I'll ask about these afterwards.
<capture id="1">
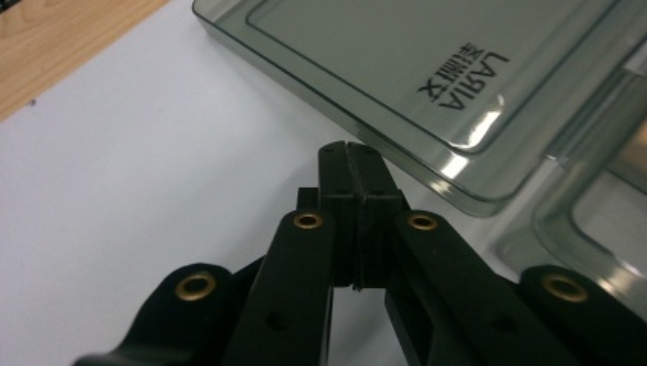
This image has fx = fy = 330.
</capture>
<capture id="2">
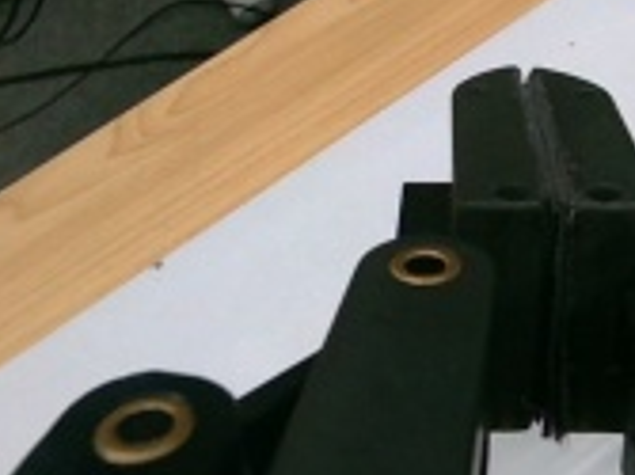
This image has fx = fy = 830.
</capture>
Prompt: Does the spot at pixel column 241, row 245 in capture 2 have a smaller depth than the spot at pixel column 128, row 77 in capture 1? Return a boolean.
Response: false

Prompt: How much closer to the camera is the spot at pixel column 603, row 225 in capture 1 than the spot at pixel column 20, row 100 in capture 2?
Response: 1389 mm

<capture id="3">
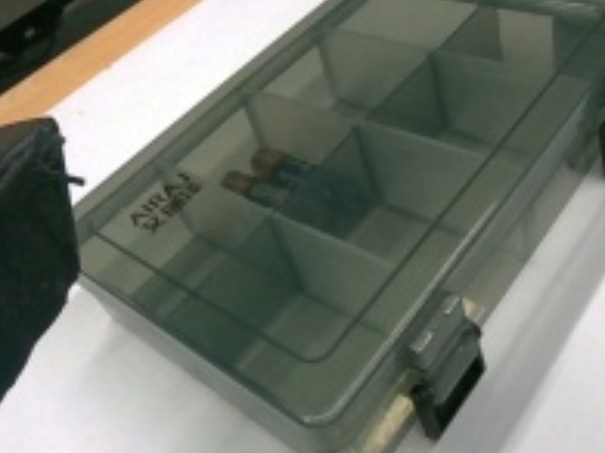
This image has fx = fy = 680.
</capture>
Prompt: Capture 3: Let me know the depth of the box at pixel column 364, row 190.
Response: approx. 253 mm

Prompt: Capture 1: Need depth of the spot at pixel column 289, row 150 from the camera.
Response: approx. 120 mm

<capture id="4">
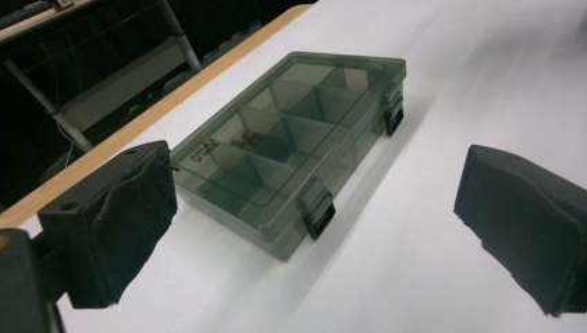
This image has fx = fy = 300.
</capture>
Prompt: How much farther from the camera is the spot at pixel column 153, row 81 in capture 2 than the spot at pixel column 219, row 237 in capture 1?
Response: 1293 mm

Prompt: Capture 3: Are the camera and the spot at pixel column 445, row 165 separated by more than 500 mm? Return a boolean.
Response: false

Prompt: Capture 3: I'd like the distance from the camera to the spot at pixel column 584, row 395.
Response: approx. 193 mm

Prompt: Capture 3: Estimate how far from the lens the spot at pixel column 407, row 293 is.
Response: approx. 180 mm

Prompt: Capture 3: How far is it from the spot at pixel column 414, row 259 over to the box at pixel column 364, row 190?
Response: approx. 70 mm

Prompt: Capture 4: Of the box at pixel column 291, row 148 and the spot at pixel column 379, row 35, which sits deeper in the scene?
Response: the spot at pixel column 379, row 35

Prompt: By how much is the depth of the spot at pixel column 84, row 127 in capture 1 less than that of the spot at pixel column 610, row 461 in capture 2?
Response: 79 mm

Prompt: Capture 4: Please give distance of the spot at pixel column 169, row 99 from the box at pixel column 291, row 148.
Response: approx. 319 mm

